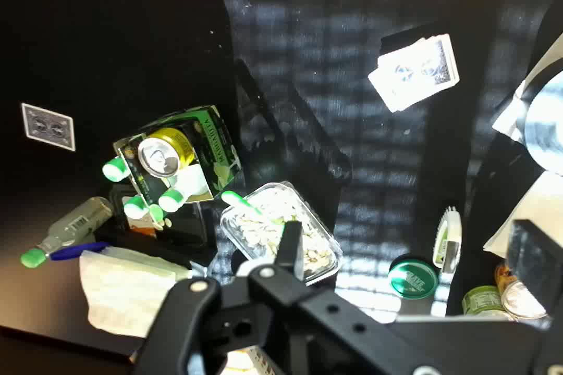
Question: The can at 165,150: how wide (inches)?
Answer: 2.6

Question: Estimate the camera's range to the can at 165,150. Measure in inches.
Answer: 18.7

